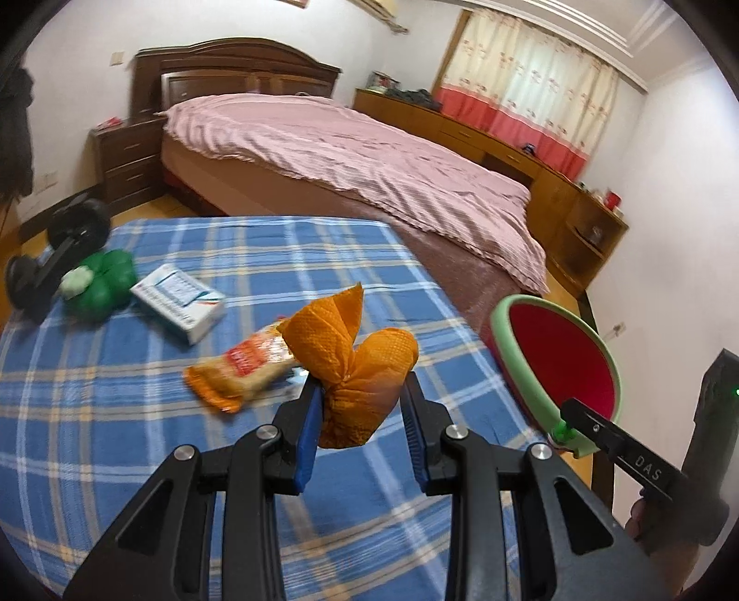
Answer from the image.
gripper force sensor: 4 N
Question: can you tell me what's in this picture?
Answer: a black gripper is holding a crumpled orange thing over a cloth-covered table with a few items on it, in a bedroom with a large bed, a curtained window and a bin.

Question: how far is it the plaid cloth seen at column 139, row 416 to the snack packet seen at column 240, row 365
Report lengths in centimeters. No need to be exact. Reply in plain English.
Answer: The distance is about 9 centimeters.

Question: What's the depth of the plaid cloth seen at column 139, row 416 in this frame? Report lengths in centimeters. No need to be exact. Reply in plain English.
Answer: Close to 14 centimeters.

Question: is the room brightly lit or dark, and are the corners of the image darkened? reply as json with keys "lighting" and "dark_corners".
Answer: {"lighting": "bright", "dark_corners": true}

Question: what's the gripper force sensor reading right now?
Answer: 4 N

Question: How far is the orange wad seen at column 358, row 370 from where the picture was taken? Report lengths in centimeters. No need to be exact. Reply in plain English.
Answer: 11 centimeters, roughly.

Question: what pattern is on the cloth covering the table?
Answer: blue plaid with white and tan lines

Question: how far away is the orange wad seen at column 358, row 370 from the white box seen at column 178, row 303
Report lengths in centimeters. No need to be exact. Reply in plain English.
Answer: Approximately 19 centimeters.

